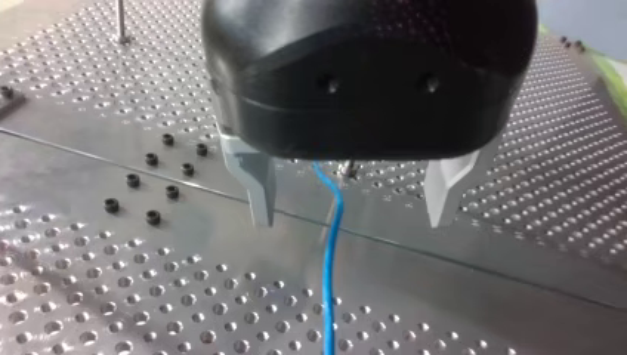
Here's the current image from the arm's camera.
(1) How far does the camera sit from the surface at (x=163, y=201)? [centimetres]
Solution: The surface at (x=163, y=201) sits about 33.6 cm away.
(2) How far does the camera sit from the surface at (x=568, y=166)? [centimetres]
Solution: The surface at (x=568, y=166) sits about 51.4 cm away.
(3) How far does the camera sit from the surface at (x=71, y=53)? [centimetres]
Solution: The surface at (x=71, y=53) sits about 46.5 cm away.
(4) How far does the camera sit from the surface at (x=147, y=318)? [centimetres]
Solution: The surface at (x=147, y=318) sits about 26.3 cm away.
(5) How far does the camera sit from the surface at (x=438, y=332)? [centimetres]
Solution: The surface at (x=438, y=332) sits about 30.0 cm away.
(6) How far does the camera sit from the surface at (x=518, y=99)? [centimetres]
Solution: The surface at (x=518, y=99) sits about 62.8 cm away.
